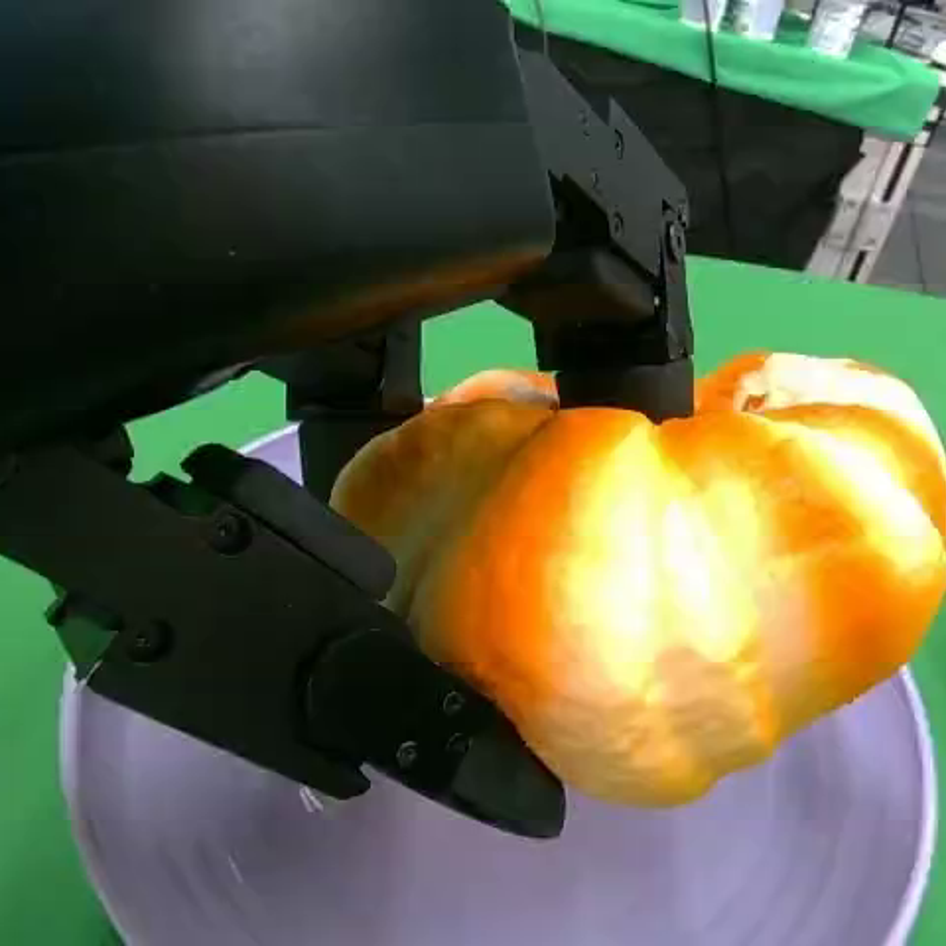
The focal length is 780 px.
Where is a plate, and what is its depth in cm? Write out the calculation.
Location: (207, 852)
Edge pixels: (72, 812), (935, 808)
Size in the image = √((935 − 72)² + (812 − 808)²) = 863 px
Physical size ≈ 16.8 cm
Distance from the camera = focal length × physical size / size in the image = 780 × 16.8 / 863 = 15.2 cm
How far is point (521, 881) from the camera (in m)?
0.160
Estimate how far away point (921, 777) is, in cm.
17.4
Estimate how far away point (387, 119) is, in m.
0.069
